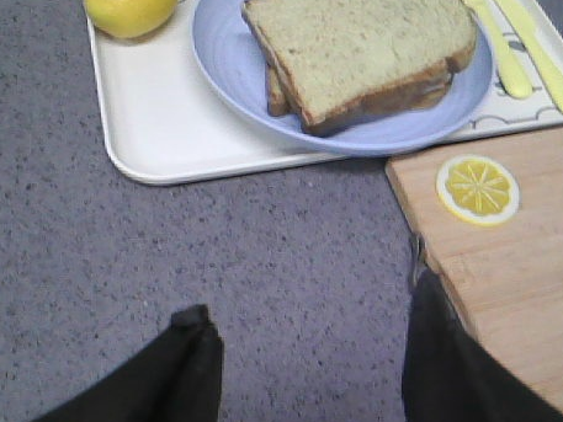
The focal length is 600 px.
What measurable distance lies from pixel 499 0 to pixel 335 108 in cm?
25.3

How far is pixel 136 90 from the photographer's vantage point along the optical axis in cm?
43.9

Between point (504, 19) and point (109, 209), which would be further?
point (504, 19)

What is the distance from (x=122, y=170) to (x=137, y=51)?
0.386 feet

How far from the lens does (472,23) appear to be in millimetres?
405

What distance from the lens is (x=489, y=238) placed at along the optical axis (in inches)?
14.94

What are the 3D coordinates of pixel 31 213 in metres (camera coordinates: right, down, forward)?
(-0.150, 0.002, 0.380)

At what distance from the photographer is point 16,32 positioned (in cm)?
46.3

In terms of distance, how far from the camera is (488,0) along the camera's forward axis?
53.3 centimetres

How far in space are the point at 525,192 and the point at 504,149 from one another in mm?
37

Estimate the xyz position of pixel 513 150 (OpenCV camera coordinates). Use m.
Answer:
(0.165, -0.043, 0.422)

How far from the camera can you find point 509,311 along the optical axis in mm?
352

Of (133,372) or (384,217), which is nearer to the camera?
(133,372)

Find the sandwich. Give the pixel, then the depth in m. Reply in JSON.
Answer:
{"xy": [360, 39], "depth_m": 0.401}

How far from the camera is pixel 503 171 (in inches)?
16.02

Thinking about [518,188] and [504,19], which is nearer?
[518,188]

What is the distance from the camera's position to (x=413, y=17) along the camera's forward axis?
407 millimetres

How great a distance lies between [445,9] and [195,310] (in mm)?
360
